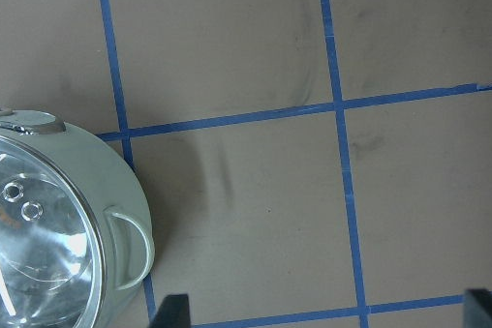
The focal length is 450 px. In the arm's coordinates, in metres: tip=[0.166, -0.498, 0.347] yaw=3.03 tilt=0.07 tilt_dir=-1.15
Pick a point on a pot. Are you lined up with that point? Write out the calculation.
Pot: at (67, 246)
Where the gripper would land: (313, 177)
Offset right in the picture ≈ -0.235 m
Offset up in the picture ≈ -0.050 m
Picture right, in the arm's axes = (cos(yaw), sin(yaw)) = (cos(3.03), sin(3.03)) = (-0.994, 0.111)
Picture up, in the arm's axes = (-sin(yaw), cos(yaw)) = (-0.111, -0.994)
Move = offset right × picture right + offset up × picture up = -0.235 × (-0.994, 0.111) + (-0.050) × (-0.111, -0.994) = (0.239, 0.024) m
New position = tip + move = (0.166, -0.498) + (0.239, 0.024) = (0.405, -0.474) m
Distance to move = √(0.239² + 0.024²) = 0.240 m
Lined up (within 0.02 m)? 0.240 ≥ 0.02, so no
